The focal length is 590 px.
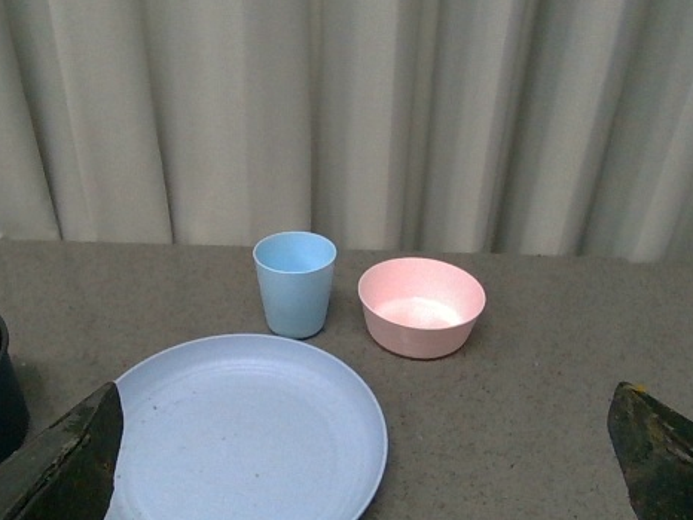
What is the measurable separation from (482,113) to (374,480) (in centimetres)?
42.9

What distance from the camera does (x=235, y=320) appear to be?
0.592 metres

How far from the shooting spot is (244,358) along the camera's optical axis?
0.518 metres

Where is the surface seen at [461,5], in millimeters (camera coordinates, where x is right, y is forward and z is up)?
(120, 630, 268)

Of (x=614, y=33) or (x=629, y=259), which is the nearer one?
(x=614, y=33)

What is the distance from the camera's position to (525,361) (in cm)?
55.2

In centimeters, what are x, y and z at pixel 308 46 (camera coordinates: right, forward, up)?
(-4.1, 63.1, 22.7)

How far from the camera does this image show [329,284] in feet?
1.804

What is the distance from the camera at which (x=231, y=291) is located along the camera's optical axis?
0.635 m

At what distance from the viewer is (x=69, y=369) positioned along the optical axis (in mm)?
518

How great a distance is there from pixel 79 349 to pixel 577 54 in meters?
0.585

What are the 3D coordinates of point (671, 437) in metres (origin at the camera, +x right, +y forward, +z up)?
(0.047, 0.088, -0.026)

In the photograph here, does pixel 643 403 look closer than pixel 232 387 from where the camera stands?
Yes

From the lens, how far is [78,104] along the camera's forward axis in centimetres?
62.2

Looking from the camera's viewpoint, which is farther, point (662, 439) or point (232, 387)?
point (232, 387)

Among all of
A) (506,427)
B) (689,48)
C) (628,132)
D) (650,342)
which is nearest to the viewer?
(506,427)

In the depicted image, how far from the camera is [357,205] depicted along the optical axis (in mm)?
719

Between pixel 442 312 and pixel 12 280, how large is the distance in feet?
1.557

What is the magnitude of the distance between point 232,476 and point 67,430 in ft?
1.190

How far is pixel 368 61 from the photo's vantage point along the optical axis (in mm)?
632

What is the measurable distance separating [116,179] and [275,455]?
0.402m

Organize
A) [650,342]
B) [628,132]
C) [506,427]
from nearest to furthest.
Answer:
[506,427]
[650,342]
[628,132]

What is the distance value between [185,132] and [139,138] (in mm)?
52
